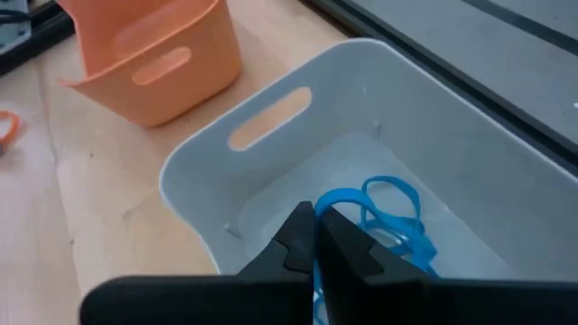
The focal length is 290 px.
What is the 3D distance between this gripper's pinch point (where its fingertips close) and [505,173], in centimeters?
8.9

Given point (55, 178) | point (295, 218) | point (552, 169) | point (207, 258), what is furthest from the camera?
point (55, 178)

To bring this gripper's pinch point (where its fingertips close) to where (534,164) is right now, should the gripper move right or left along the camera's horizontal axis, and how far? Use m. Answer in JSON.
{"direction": "right", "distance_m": 0.086}

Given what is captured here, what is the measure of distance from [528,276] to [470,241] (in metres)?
0.030

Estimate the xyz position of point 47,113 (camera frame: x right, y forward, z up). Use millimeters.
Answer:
(-278, 332, 58)

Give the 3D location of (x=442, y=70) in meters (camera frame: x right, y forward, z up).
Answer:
(0.112, 0.214, 0.069)

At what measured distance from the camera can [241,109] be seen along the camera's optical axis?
15.8cm

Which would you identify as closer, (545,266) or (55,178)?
(545,266)

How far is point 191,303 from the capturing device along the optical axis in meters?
0.035

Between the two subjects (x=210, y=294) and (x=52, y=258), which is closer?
(x=210, y=294)

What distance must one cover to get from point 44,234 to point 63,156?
81mm

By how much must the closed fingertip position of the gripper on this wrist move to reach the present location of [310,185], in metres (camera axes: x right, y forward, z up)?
(0.004, 0.103, 0.003)

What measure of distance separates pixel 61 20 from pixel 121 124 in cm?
22.6

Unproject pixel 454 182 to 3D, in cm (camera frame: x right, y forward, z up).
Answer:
(9.4, 16.7, -1.1)

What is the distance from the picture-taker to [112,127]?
295mm

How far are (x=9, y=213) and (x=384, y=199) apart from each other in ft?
1.101

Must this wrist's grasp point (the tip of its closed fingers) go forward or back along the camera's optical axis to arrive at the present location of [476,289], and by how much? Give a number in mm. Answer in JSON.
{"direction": "back", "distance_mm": 74}

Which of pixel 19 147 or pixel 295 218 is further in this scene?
pixel 19 147

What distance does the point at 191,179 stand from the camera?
162mm

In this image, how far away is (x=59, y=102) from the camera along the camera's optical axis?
1.101 feet

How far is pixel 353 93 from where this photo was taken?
18.8cm

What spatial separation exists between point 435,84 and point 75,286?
0.917 feet

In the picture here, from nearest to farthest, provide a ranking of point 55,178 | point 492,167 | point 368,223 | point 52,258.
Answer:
point 492,167 → point 368,223 → point 52,258 → point 55,178

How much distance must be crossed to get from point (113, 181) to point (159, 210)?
6.2 centimetres

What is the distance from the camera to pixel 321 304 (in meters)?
0.173

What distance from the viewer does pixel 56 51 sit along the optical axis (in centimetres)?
39.0

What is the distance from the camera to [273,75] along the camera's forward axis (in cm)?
27.7
